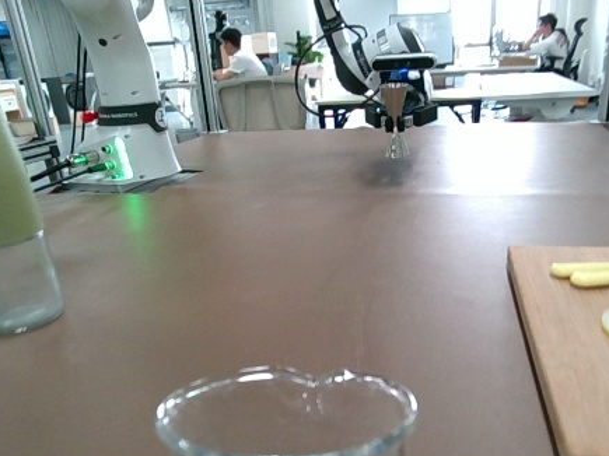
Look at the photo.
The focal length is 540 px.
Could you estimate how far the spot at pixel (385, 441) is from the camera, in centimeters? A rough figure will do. I'd estimate 13 cm.
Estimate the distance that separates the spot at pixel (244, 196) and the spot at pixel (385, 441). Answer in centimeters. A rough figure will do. Around 81 cm, point to point.
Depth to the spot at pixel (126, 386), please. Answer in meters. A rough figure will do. About 0.41 m from the camera.
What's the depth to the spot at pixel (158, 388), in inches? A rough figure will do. That's 16 in.
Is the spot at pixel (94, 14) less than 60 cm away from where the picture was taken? no
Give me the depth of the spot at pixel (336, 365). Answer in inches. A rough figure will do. 16 in, roughly.
